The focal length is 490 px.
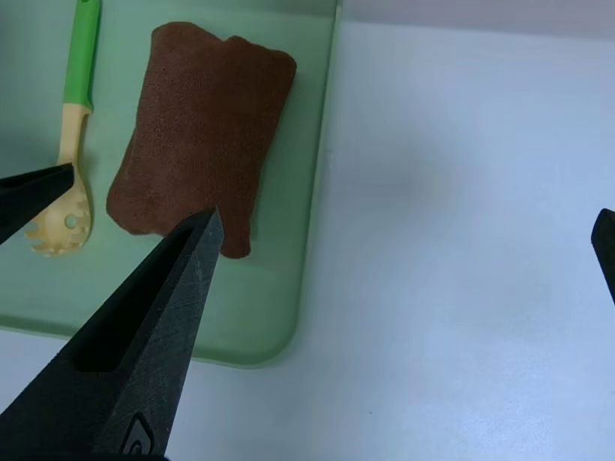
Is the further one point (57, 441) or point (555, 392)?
point (555, 392)

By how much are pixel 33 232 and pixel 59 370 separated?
306mm

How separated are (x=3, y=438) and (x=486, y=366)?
0.263 metres

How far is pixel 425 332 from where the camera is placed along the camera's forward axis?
0.945ft

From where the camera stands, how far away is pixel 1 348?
1.152 feet

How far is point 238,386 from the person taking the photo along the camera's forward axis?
0.312 m

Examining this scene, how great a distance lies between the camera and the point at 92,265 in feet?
1.116

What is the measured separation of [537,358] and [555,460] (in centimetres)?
6.0

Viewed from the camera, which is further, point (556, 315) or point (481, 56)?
point (481, 56)

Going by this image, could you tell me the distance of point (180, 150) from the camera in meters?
0.263

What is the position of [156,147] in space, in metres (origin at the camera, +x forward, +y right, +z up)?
(0.266, -0.078, 0.043)

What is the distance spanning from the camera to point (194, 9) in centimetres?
33.8

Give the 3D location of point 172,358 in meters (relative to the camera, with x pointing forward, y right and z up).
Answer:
(0.092, -0.024, -0.024)

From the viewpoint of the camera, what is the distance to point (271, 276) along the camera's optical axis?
0.312 metres

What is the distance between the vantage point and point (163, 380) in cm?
8.8

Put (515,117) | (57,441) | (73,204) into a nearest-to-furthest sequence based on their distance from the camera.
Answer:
(57,441)
(515,117)
(73,204)

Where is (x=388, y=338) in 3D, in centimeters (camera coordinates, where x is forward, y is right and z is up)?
(29.3, 5.0, -6.6)

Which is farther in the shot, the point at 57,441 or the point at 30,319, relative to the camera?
the point at 30,319

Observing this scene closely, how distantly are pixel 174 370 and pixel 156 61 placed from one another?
220mm

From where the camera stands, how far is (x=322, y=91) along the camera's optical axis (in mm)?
314

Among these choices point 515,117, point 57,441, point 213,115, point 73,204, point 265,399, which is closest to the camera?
point 57,441

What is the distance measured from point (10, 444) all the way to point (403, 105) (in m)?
0.278

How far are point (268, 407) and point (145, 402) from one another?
241 mm
